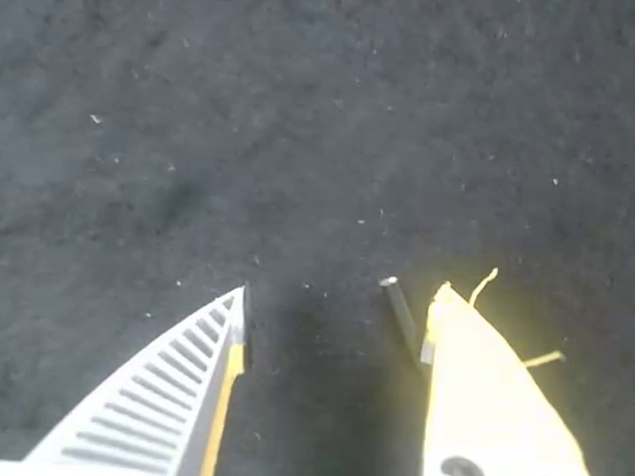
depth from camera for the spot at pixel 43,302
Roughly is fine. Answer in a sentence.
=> The image puts the spot at pixel 43,302 at a depth of 14 centimetres.
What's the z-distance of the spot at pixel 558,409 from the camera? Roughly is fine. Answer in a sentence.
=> The depth of the spot at pixel 558,409 is 17 centimetres.
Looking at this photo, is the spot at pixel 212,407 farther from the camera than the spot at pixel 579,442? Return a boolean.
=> False
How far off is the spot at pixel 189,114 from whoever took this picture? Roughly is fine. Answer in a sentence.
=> The spot at pixel 189,114 is at a depth of 15 centimetres.
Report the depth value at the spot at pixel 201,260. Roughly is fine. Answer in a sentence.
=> In this image, the depth of the spot at pixel 201,260 is roughly 15 centimetres.
